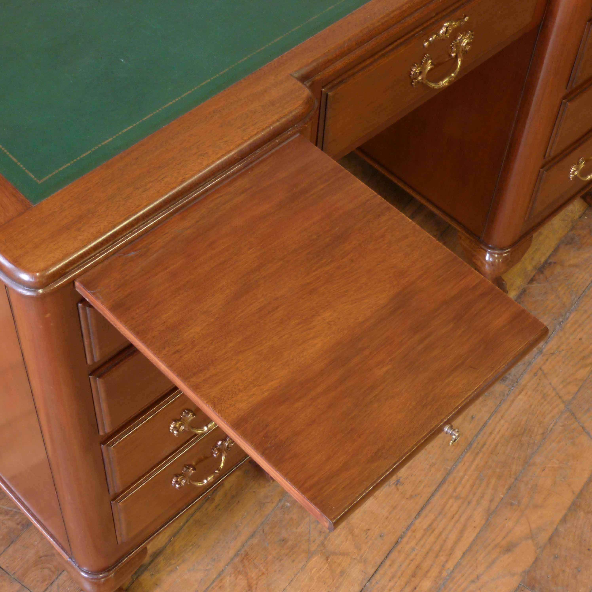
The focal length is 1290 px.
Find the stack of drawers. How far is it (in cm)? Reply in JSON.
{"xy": [148, 434], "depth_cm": 183.6}
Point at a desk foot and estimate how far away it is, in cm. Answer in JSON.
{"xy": [493, 257], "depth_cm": 249.5}
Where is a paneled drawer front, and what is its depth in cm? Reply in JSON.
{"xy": [162, 490], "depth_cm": 197.0}
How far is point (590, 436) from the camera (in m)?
2.37
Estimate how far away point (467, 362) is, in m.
1.48
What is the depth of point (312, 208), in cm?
157.5
